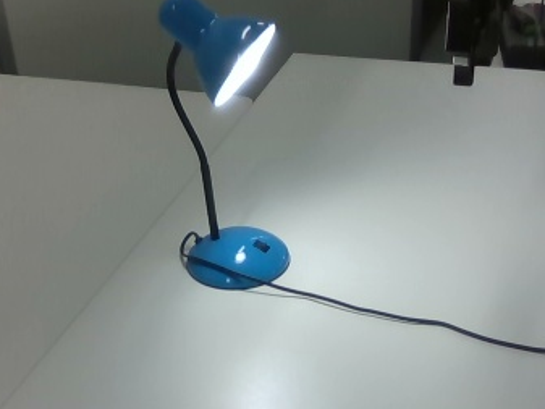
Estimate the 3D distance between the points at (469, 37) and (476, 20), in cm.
4.3
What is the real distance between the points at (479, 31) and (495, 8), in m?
0.074
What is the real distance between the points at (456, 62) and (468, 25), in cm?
5.2
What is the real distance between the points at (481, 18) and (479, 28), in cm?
1.1
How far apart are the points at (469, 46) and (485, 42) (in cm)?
11.8
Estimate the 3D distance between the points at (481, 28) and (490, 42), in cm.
9.7
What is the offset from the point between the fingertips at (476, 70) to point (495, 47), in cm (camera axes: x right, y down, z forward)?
2.7, -3.1, 1.9
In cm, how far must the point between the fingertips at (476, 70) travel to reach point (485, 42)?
4.7
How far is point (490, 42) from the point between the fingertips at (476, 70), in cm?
4.7
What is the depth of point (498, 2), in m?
1.096
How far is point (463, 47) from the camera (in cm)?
105.3
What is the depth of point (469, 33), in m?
1.043
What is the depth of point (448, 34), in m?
1.052
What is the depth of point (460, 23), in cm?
104.1
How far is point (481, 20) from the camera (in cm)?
106.4
